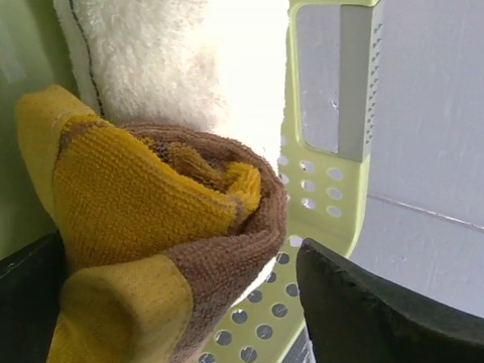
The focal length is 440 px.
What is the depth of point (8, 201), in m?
0.165
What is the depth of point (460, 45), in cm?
22.2
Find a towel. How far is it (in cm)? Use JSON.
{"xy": [162, 198], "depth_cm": 10.5}
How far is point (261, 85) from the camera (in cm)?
15.6
